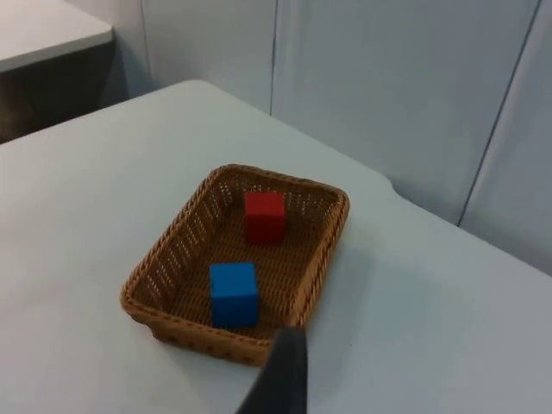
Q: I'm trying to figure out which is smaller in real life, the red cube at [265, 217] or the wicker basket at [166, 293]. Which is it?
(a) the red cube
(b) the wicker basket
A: (a)
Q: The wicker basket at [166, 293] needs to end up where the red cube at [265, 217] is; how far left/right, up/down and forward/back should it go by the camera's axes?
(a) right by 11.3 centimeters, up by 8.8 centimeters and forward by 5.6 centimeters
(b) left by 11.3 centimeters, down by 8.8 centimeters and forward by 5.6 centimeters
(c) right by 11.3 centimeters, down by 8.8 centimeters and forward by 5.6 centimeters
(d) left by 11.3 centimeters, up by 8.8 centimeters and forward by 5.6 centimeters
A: (a)
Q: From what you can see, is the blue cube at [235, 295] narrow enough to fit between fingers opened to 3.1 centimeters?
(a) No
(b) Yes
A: (a)
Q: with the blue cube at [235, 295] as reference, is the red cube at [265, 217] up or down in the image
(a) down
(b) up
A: (b)
